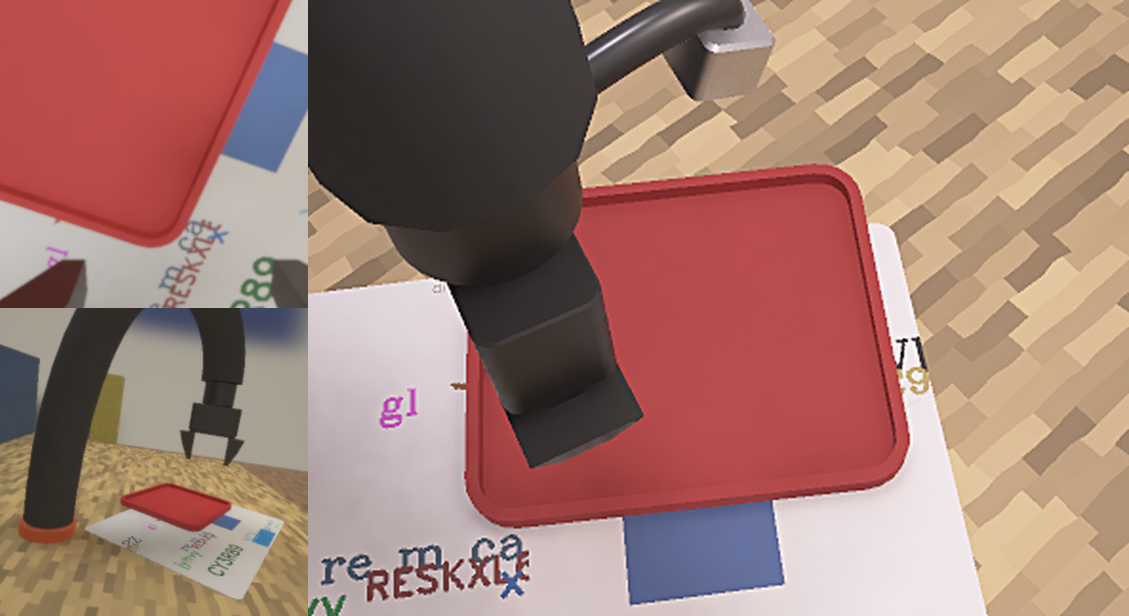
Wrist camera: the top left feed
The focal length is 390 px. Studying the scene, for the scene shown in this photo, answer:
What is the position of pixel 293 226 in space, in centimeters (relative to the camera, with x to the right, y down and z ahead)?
(9.8, 5.1, 27.7)

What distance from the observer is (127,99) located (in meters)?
0.243

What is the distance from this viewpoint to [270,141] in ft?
0.842

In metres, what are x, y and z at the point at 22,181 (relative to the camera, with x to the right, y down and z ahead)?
(-0.089, 0.018, 0.260)

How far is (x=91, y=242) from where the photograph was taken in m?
0.279

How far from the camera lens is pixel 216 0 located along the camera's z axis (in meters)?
0.226

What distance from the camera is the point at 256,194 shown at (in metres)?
0.269

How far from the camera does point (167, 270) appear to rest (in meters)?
0.287

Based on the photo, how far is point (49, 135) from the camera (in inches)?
9.83

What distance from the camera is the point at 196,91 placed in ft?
0.795

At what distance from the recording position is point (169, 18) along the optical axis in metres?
0.228
